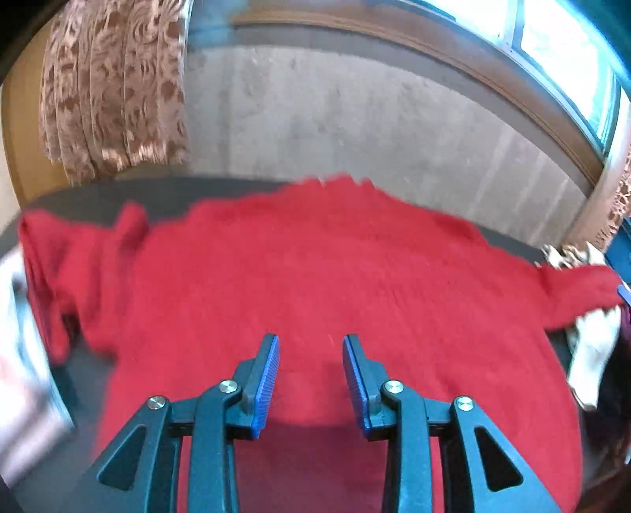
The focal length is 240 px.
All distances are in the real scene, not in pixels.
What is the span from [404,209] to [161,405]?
0.371 metres

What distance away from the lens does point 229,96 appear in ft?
1.356

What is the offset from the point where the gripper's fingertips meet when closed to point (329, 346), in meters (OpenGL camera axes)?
(0.013, -0.019, -0.045)

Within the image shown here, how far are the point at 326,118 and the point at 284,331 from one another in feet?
1.665

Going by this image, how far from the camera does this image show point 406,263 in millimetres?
260

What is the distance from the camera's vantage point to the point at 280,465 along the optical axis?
0.109m

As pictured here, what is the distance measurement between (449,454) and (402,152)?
24.26 inches

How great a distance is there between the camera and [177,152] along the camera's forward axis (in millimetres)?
383

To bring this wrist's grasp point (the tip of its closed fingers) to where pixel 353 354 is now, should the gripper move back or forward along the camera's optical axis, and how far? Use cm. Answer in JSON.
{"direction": "back", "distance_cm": 2.8}

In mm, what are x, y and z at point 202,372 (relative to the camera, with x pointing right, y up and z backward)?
(-74, -67, -144)

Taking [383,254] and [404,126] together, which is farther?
[404,126]

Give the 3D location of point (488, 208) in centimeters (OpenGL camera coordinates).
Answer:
(55.0, 20.2, -59.1)

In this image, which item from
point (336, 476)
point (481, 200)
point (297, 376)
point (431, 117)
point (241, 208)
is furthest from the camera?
point (481, 200)

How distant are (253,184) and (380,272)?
0.820 feet

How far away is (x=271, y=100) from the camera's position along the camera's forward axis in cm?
43.6

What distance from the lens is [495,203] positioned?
573 millimetres

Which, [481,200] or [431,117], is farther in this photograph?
[481,200]

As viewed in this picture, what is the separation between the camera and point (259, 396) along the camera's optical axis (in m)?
0.076

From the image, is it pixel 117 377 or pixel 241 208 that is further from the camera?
pixel 241 208

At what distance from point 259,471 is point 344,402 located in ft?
0.236

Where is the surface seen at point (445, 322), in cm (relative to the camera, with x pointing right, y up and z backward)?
(12.7, -4.6, -20.5)

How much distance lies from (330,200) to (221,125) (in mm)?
364

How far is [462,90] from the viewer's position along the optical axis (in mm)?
369

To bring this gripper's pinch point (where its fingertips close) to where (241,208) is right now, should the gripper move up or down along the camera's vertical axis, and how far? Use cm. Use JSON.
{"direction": "up", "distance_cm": 11.9}

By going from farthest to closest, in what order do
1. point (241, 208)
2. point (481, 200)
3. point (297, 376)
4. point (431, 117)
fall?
1. point (481, 200)
2. point (431, 117)
3. point (241, 208)
4. point (297, 376)

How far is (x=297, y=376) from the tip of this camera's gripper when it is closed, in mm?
43

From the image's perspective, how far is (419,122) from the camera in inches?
17.98
